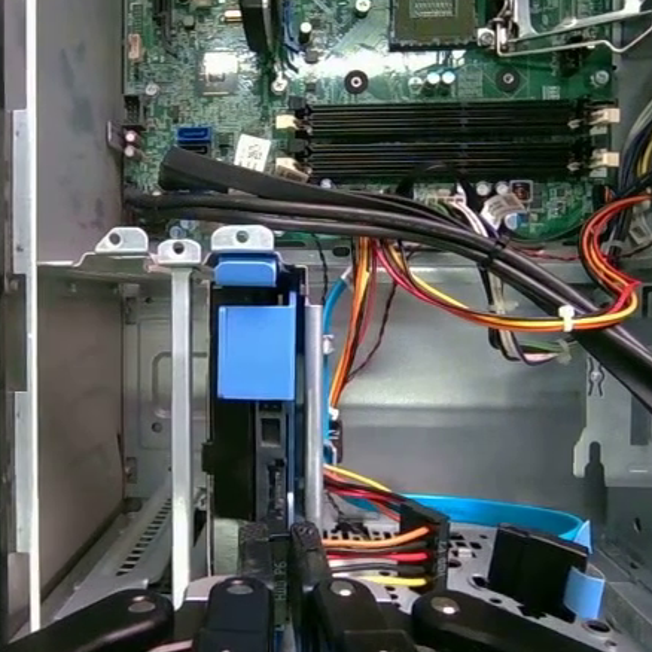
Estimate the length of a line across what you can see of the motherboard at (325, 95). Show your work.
Actual span: about 24.5 cm
Edges: (125, 95), (615, 95)
Span in the image = 615 - 125 = 490 px
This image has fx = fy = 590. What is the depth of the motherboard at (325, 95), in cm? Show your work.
Depth = focal length * actual span / span in the image = 590 * 24.5 / 490 = 29.5 cm
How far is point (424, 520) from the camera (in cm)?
17.4
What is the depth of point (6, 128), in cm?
15.7
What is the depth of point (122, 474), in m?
0.312
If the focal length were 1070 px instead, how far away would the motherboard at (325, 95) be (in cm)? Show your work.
Depth = focal length * actual span / span in the image = 1070 * 24.5 / 490 = 53.5 cm
